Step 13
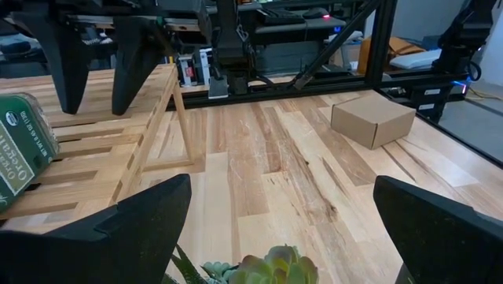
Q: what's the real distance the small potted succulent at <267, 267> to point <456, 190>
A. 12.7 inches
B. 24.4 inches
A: A. 12.7 inches
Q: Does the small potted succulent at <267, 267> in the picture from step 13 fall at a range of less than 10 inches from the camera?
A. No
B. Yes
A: B. Yes
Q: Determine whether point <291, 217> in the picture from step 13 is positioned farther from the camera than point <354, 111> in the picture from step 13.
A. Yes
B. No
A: B. No
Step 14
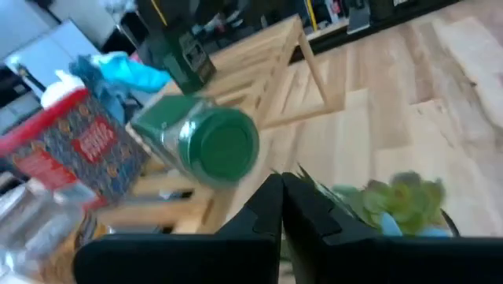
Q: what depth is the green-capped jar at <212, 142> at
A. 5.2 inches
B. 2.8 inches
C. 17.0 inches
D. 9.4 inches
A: A. 5.2 inches
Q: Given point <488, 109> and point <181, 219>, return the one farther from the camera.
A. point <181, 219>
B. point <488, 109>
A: B. point <488, 109>
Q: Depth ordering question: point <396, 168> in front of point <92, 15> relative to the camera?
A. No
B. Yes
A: B. Yes
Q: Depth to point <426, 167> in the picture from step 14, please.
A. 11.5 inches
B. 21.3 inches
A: A. 11.5 inches
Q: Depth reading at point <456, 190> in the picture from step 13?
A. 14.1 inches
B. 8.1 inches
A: A. 14.1 inches
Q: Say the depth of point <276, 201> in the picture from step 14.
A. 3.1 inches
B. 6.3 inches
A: A. 3.1 inches
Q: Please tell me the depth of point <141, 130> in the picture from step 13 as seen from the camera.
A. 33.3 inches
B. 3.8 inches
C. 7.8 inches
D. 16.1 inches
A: C. 7.8 inches
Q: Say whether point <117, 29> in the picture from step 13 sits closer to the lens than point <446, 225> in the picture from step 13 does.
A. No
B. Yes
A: A. No
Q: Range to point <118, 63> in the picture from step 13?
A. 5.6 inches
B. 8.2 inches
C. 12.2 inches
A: B. 8.2 inches
